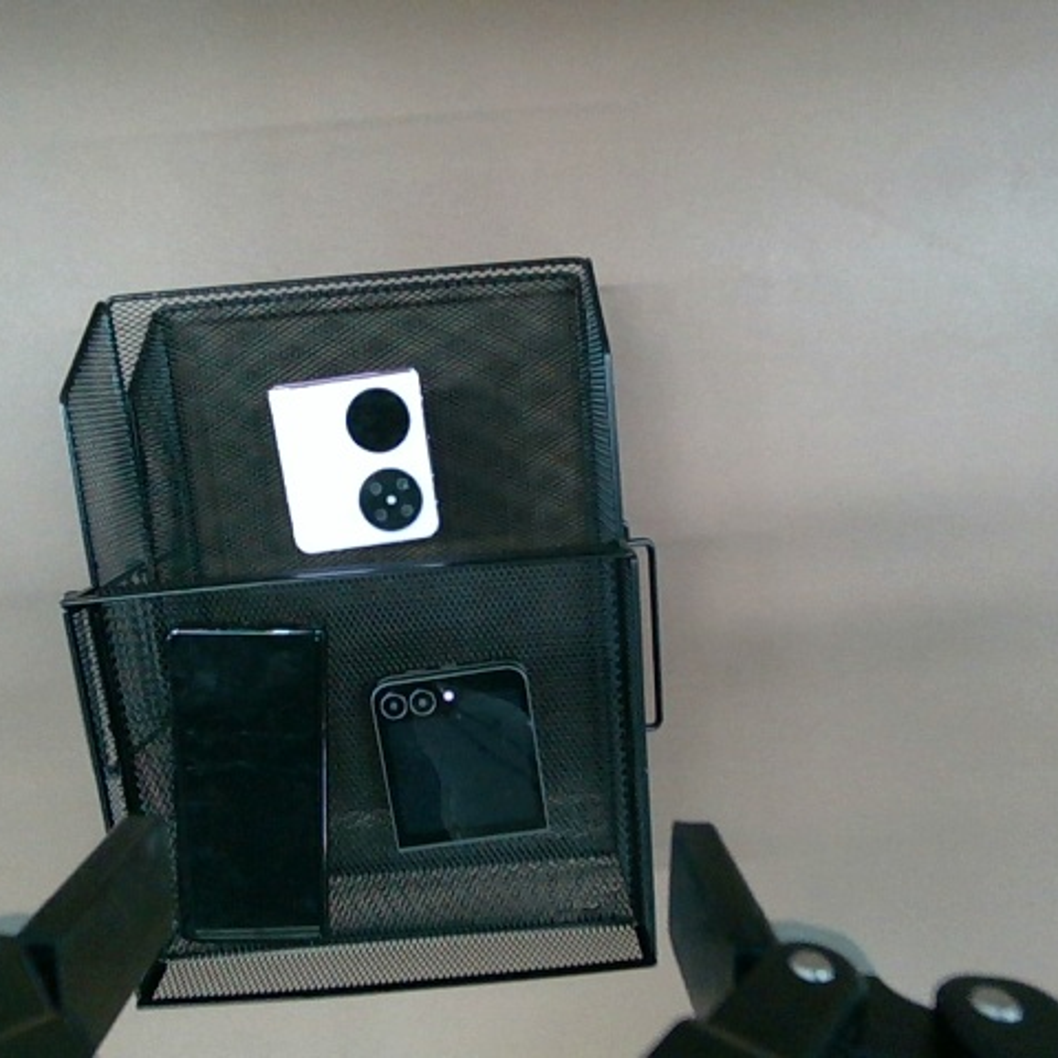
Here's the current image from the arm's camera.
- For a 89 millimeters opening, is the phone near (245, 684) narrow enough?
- Yep.
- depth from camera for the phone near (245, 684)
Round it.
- Approximately 39 centimeters.
